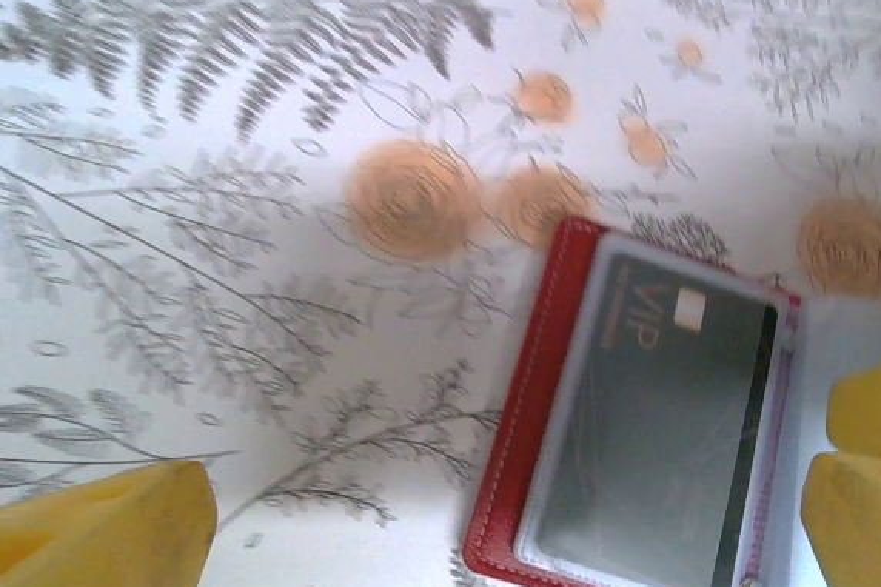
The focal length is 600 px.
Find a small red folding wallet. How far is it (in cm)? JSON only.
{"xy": [624, 501], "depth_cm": 16.2}
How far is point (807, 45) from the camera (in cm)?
22.2
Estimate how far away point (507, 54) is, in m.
0.20
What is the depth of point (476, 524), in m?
0.16
